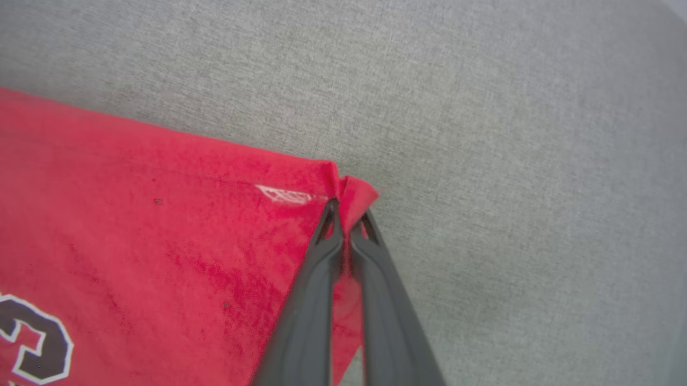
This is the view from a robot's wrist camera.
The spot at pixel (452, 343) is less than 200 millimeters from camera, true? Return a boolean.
True
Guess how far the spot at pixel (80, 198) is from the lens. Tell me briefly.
Approximately 133 millimeters.
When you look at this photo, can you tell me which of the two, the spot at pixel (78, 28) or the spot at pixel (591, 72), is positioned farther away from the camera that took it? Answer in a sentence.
The spot at pixel (591, 72) is further.
